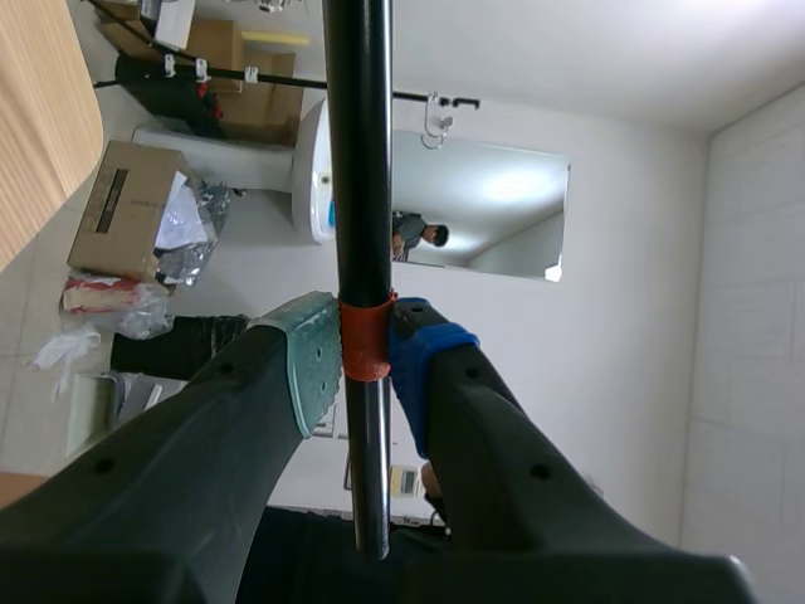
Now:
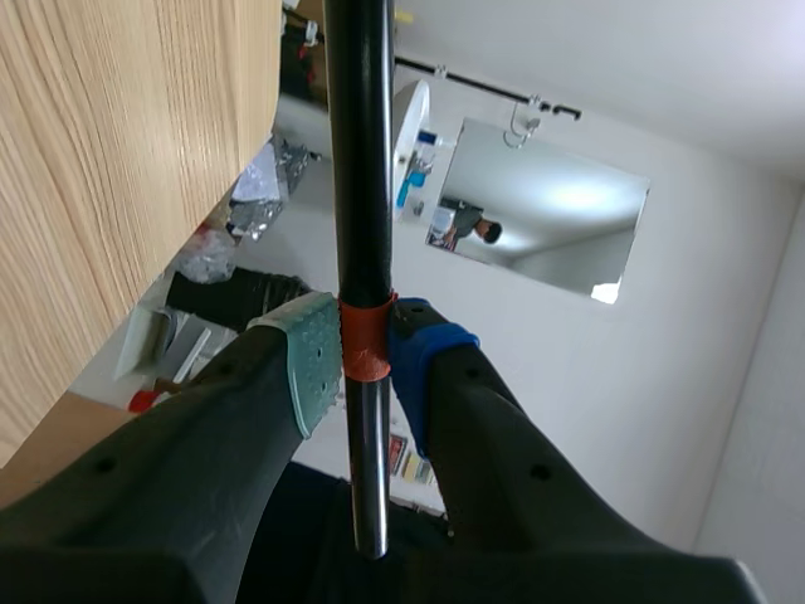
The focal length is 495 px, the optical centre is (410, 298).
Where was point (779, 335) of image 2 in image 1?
[717, 281]
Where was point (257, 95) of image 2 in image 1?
[67, 117]
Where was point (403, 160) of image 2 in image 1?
[325, 179]
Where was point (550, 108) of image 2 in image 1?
[449, 102]
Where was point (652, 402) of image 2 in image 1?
[615, 369]
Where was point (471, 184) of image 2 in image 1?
[403, 193]
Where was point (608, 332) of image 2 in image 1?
[559, 310]
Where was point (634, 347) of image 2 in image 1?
[587, 320]
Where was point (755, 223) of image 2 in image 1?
[674, 180]
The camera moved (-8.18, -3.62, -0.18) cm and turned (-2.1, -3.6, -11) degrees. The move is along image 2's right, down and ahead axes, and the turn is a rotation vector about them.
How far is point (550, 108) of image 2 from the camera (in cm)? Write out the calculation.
In image 1: (449, 102)
Lens distortion: small
Corrected for the turn = (449, 102) rotated by (2.1, 3.6, 11) degrees = (521, 93)
Parallax in x = 521 - 550 = -29 px
Pixels from centre = 521 - 410 = 111 px
Depth = (focal length * move right - pixels from centre * move ahead) / parallax = (495 * (-8.18) - 111 * (-0.18)) / (-29) = (-4049.1 - (-19.98)) / (-29) = -4029.12 / (-29) = 138.9 cm
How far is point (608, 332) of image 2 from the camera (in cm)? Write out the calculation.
In image 1: (559, 310)
Lens distortion: small
Corrected for the turn = (559, 310) rotated by (2.1, 3.6, 11) degrees = (590, 324)
Parallax in x = 590 - 608 = -18 px
Pixels from centre = 590 - 410 = 180 px
Depth = (focal length * move right - pixels from centre * move ahead) / parallax = (495 * (-8.18) - 180 * (-0.18)) / (-18) = (-4049.1 - (-32.4)) / (-18) = -4016.7 / (-18) = 223.1 cm
